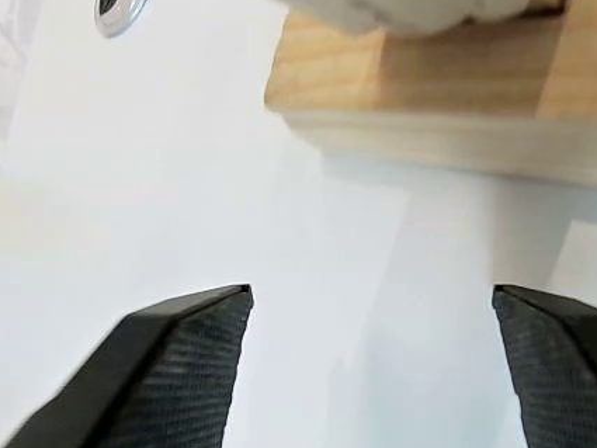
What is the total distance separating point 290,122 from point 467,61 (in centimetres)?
5.9

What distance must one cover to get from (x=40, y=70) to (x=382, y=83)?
0.31m

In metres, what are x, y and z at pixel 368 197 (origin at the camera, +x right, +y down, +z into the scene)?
(0.021, -0.008, 0.124)

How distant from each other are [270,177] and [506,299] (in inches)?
3.61

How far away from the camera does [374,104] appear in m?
0.10

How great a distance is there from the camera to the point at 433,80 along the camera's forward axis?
0.287ft

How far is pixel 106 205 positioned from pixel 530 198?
0.19 metres

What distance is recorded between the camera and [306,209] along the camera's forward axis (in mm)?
138

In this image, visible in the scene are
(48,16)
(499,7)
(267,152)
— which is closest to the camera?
(499,7)

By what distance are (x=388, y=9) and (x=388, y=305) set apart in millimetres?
69

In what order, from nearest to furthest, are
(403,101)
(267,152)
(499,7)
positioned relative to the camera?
(499,7) < (403,101) < (267,152)

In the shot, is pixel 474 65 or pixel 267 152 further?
pixel 267 152

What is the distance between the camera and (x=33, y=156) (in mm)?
309

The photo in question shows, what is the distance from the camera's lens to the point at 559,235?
3.41 inches

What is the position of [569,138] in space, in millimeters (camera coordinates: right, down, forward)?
(48, -16, 72)

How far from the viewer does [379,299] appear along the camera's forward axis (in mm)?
113

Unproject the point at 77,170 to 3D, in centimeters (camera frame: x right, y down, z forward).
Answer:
(-11.5, -2.7, 25.5)

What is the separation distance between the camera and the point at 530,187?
0.312 feet

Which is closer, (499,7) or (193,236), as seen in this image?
(499,7)

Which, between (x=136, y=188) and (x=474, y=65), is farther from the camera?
(x=136, y=188)

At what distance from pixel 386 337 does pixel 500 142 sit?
0.06 m

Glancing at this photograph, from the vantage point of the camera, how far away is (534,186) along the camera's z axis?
0.09m

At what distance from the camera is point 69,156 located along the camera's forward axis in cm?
26.6
